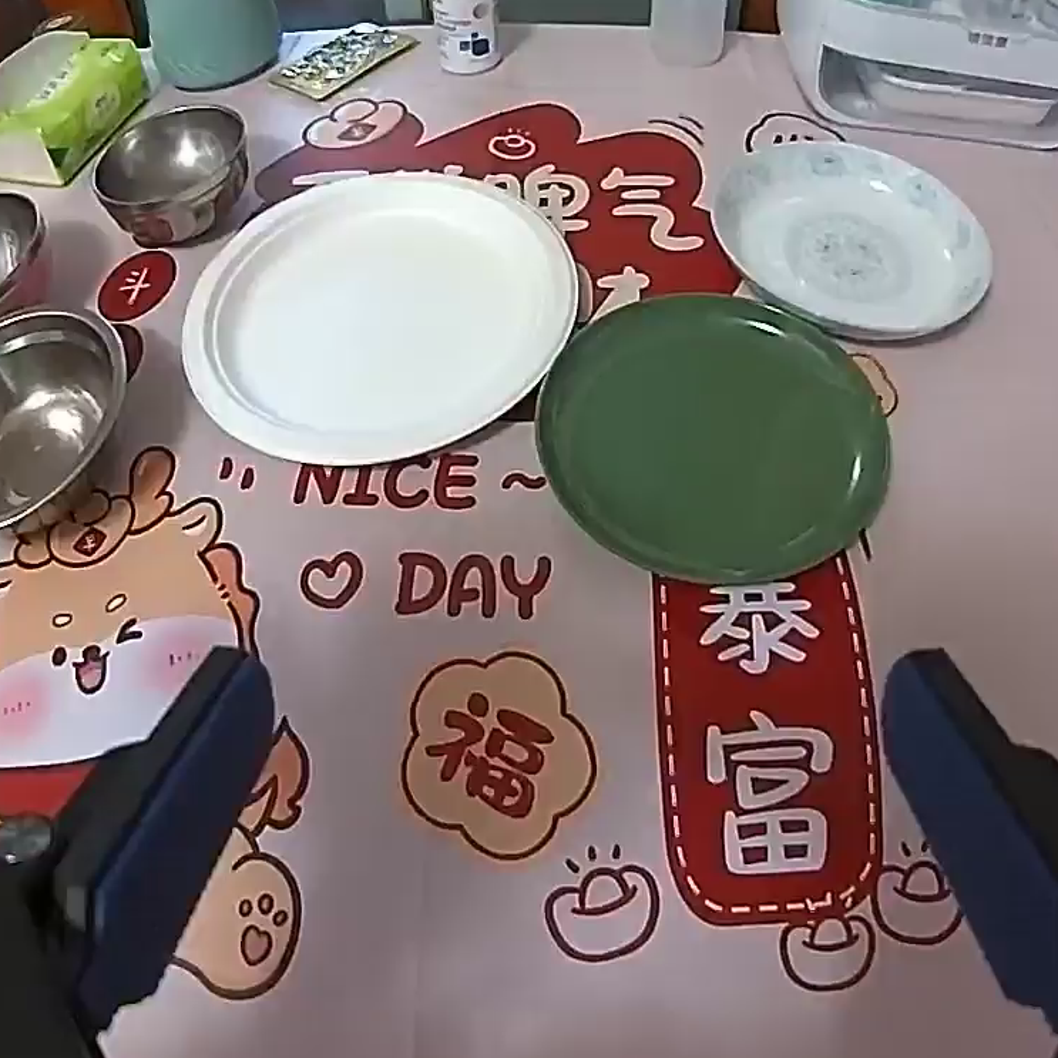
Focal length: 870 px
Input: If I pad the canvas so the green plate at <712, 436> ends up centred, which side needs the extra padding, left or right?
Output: right
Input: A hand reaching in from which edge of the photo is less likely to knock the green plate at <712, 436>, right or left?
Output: left
